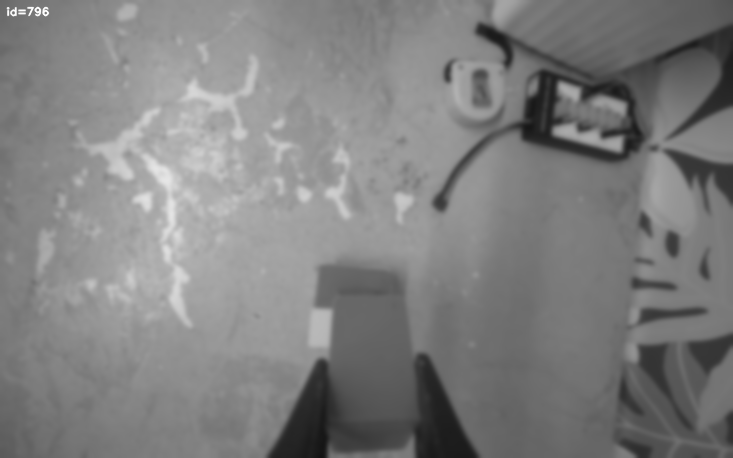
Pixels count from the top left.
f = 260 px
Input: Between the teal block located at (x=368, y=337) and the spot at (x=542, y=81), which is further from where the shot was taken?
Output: the spot at (x=542, y=81)
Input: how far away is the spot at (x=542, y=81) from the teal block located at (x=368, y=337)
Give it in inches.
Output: 12.6 inches
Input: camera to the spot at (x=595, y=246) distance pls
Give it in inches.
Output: 12.6 inches
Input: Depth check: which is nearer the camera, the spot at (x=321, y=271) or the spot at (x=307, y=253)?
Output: the spot at (x=321, y=271)
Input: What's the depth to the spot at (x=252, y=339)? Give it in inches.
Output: 9.2 inches
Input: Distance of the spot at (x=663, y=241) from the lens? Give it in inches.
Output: 13.3 inches
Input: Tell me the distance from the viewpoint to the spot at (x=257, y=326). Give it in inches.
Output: 9.2 inches
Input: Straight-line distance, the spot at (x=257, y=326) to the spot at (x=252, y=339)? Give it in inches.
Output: 0.5 inches
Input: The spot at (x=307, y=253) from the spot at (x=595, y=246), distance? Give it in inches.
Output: 13.8 inches
